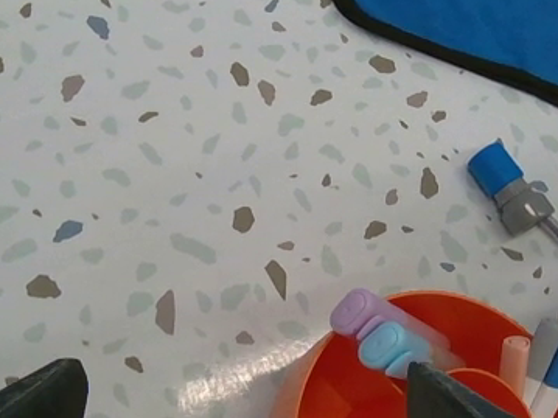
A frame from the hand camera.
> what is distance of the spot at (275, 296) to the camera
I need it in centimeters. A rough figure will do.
Roughly 38 cm.
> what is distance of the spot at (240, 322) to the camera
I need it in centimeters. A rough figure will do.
Roughly 37 cm.
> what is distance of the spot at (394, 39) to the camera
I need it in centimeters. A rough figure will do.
Roughly 48 cm.
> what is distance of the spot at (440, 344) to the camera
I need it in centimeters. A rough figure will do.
Roughly 31 cm.
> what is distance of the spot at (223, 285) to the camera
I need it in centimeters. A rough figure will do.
Roughly 38 cm.
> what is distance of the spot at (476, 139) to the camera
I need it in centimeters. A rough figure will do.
Roughly 47 cm.
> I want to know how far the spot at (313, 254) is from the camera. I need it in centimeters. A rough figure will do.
Roughly 40 cm.
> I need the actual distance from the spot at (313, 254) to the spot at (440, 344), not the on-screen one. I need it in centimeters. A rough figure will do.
Roughly 12 cm.
